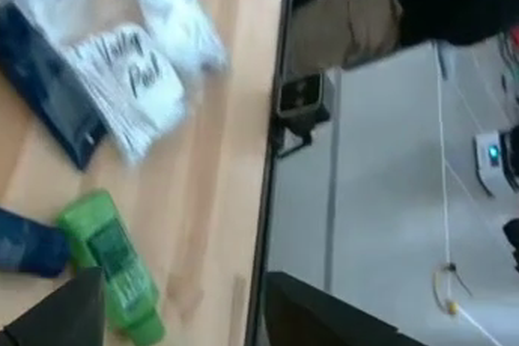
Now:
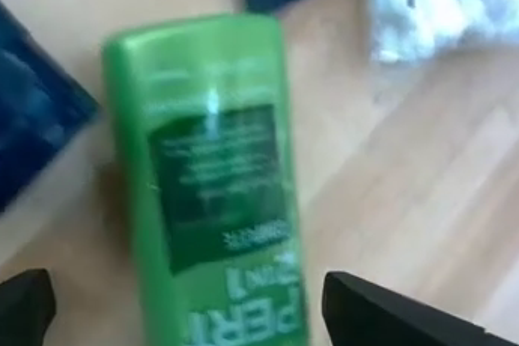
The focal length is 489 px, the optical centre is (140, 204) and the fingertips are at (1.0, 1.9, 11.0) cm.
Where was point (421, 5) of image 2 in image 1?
[133, 140]
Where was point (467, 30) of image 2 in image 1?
[151, 139]
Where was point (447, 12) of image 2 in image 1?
[142, 137]
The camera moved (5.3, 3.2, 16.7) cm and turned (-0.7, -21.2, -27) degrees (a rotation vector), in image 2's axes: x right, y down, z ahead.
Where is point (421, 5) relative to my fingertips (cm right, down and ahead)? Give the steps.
In image 1: (133, 140)
Lens distortion: small
Corrected for the turn = (133, 140) rotated by (0.7, 21.2, 27) degrees = (350, 178)
Shift in y = 178 − 5 = 173 px
Pixels from centre = 178 − 204 = -26 px
Depth = (focal length × move down − pixels from centre × move ahead) ÷ shift = (489 × 3.2 − (-26) × 16.7) ÷ 173 = (1564.8 − (-434.2)) ÷ 173 = 1999 ÷ 173 = 11.6 cm
Right of the camera ≈ 6.8 cm
Down from the camera ≈ -4.8 cm
Offset = (right, down, depth) − fingertips = (6.8, -4.8, 11.6) − (1.0, 1.9, 11.0) = (5.8, -6.7, 0.6) cm
Would closing now pinch that exact spot? no
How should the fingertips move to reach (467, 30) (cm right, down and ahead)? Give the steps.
In image 1: (151, 139)
Lens distortion: small
Corrected for the turn = (151, 139) rotated by (0.7, 21.2, 27) degrees = (369, 185)
Shift in y = 185 − 30 = 155 px
Pixels from centre = 185 − 204 = -19 px
Depth = (focal length × move down − pixels from centre × move ahead) ÷ shift = (489 × 3.2 − (-19) × 16.7) ÷ 155 = (1564.8 − (-317.3)) ÷ 155 = 1882.1 ÷ 155 = 12.1 cm
Right of the camera = (x − centre x) × depth ÷ focal length = (467 − 140) × 12.1 ÷ 489 = 8.1 cm
Down from the camera = (y − centre y) × depth ÷ focal length = (30 − 204) × 12.1 ÷ 489 = -4.3 cm
Offset = (right, down, depth) − fingertips = (8.1, -4.3, 12.1) − (1.0, 1.9, 11.0) = (7.1, -6.2, 1.1) cm
Would closing now pinch that exact spot? no
